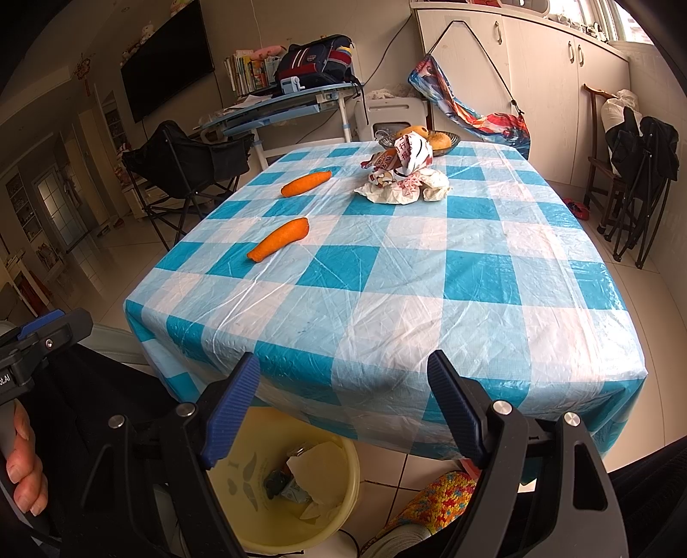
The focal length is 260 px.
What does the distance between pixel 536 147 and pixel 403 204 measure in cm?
124.4

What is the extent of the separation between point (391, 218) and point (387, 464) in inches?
17.63

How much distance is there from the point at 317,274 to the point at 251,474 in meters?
0.386

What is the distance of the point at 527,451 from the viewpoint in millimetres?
55

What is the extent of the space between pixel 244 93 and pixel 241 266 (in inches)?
61.02

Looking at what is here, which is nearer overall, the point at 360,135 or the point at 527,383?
the point at 527,383

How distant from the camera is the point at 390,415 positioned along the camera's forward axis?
0.485 ft

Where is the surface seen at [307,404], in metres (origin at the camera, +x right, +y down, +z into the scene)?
(-0.027, 0.085, 0.178)

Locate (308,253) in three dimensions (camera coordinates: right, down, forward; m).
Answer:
(-0.031, -0.031, 0.231)

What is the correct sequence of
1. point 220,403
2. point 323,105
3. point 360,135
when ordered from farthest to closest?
point 360,135, point 323,105, point 220,403

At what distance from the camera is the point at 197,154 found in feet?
2.803

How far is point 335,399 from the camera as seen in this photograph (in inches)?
6.13

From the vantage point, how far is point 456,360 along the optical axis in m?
0.127

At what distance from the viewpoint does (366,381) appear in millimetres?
136

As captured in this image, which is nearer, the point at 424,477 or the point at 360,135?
the point at 424,477

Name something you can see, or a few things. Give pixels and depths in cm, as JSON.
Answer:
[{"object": "yellow bin", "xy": [241, 481], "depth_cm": 31.5}, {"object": "blue-checked table", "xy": [430, 275], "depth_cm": 18.0}]

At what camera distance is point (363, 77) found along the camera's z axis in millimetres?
1115

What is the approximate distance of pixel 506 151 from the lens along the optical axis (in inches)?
14.43
